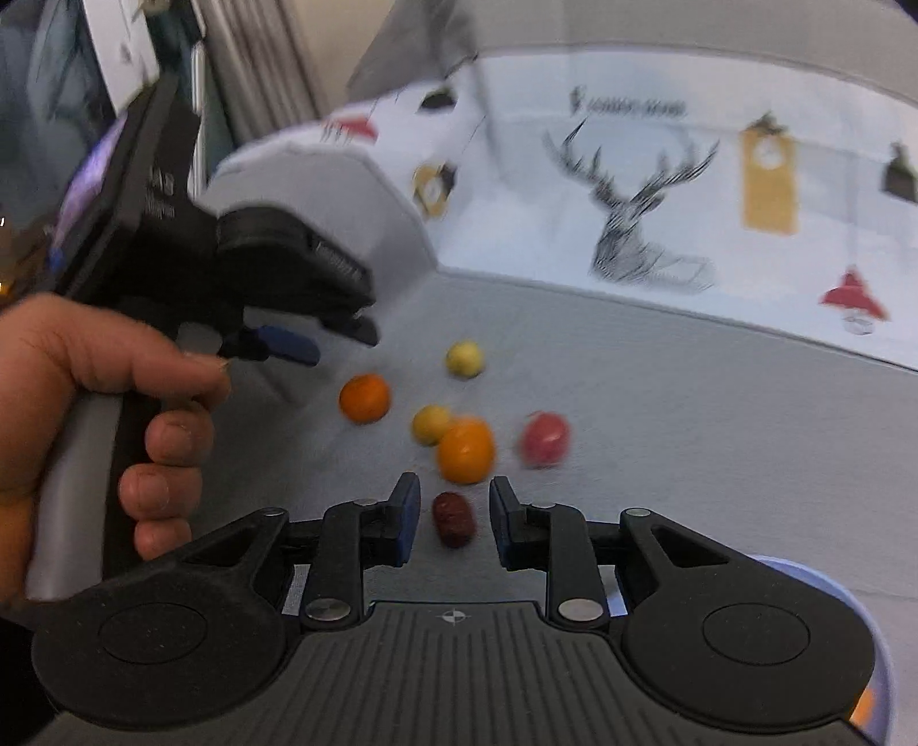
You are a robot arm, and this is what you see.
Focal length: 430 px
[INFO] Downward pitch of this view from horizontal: 44 deg
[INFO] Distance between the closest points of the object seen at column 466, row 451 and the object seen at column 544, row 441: 17 millimeters
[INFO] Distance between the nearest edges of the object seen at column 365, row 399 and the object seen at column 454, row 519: 90 millimeters
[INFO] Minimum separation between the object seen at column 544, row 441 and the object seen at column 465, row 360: 69 millimeters
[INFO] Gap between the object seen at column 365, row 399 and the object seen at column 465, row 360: 47 millimeters
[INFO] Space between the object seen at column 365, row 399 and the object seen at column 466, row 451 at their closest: 66 millimeters
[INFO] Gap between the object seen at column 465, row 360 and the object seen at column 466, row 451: 54 millimeters
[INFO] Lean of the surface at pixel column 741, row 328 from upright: 90 deg
